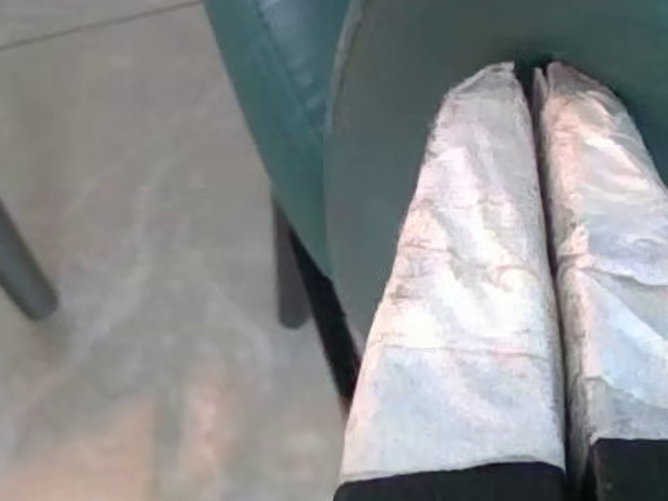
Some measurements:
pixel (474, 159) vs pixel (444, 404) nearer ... pixel (444, 404)
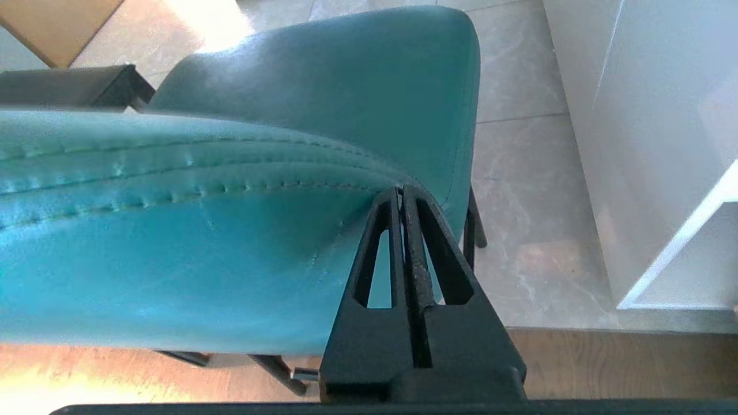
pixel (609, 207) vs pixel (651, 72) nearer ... pixel (651, 72)
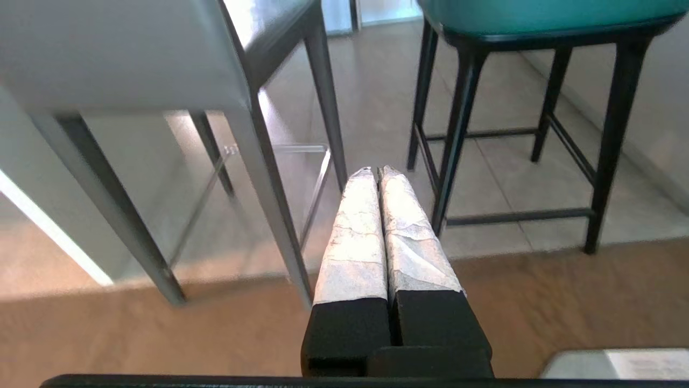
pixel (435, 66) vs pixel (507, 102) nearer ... pixel (507, 102)
